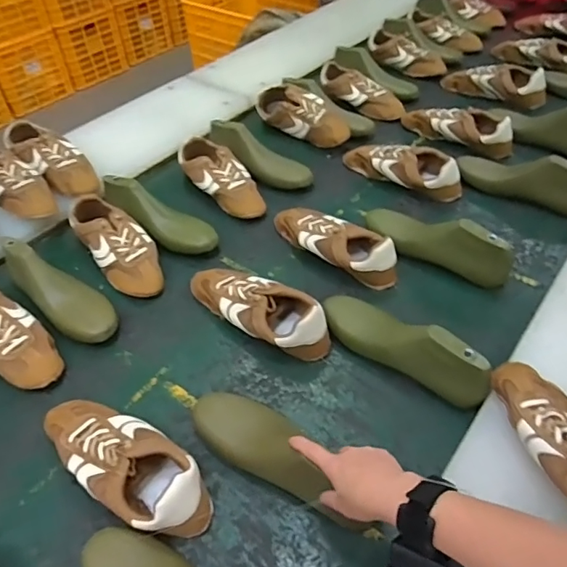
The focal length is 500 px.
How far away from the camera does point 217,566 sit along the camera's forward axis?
22.83 inches

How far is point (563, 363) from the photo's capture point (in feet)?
2.257

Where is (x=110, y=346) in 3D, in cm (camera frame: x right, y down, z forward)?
(-28.2, 10.5, 81.9)

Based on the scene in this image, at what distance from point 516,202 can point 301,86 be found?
0.578 meters

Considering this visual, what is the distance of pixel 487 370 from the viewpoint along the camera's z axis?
2.099 ft

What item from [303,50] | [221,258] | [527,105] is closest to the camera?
[221,258]

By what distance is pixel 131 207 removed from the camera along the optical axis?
98.1cm

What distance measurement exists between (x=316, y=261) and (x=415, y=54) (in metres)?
0.880

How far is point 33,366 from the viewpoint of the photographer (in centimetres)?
75.1

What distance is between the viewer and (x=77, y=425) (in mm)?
669

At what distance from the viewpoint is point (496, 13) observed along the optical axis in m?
1.690

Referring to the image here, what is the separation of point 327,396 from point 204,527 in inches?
9.69

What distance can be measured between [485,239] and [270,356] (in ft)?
1.335

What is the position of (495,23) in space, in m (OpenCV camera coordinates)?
(0.714, -0.871, 1.671)

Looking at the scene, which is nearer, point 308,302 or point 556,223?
point 308,302

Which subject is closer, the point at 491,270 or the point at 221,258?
the point at 491,270

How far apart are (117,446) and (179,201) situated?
602mm

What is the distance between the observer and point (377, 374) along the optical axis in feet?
2.460

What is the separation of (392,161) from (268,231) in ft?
0.998

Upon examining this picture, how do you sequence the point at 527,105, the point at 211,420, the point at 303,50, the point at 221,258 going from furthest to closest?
the point at 303,50, the point at 527,105, the point at 221,258, the point at 211,420

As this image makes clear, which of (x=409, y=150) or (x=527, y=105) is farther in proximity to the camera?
(x=527, y=105)

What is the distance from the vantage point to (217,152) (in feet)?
3.543

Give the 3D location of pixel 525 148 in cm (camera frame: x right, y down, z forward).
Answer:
(60.2, -33.3, 122.1)
